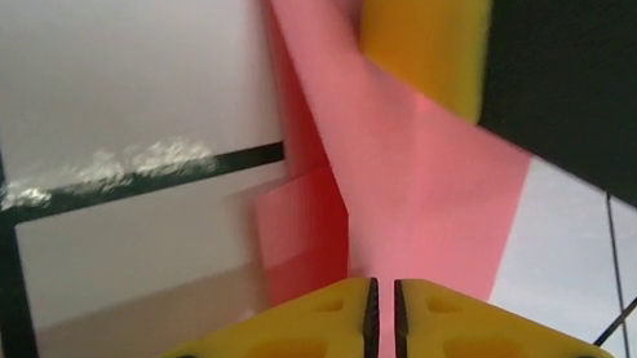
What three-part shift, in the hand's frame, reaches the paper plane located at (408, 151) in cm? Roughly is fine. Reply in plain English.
Approximately 1 cm right, 1 cm up and 4 cm forward.
